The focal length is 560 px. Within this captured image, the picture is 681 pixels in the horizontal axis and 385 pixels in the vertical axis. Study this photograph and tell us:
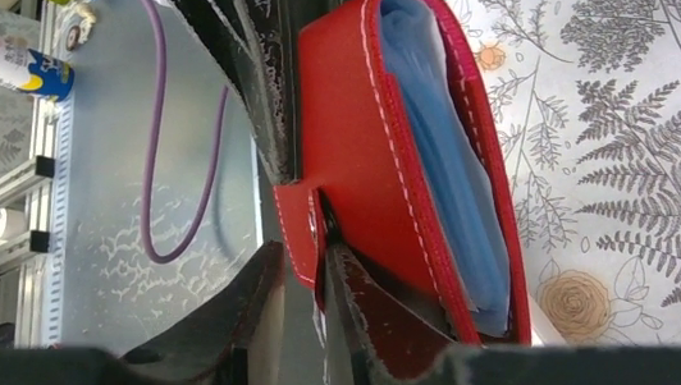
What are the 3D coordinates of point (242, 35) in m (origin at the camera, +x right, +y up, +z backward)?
(-0.027, 0.043, -0.150)

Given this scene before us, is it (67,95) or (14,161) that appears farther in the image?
(14,161)

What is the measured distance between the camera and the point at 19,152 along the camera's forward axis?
1958 mm

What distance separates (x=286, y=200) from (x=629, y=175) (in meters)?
0.242

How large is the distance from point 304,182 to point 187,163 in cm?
43.8

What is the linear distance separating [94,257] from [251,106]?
563 millimetres

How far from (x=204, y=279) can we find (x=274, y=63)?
415mm

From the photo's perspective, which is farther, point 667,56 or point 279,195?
point 667,56

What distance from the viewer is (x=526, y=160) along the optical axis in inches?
14.41

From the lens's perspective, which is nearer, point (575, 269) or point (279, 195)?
point (279, 195)

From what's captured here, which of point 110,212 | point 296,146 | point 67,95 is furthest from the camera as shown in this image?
point 67,95

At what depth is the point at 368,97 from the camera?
105 millimetres

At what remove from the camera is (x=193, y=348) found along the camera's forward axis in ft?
0.247

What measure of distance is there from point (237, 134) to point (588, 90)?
31.0cm

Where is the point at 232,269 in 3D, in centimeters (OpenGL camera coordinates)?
(-9.9, -7.0, -50.2)

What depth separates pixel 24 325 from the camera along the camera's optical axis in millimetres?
714

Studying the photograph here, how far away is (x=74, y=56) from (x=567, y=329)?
2.410 feet

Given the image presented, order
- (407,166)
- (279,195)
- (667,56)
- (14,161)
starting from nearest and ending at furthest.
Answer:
(407,166)
(279,195)
(667,56)
(14,161)

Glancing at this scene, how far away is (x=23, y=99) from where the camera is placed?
2.026 meters

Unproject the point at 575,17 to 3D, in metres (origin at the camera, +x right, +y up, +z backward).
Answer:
(0.151, 0.114, -0.364)

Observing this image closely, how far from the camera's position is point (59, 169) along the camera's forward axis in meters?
0.738

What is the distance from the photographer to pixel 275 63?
13.9 cm

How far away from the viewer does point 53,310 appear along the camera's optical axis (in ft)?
2.223
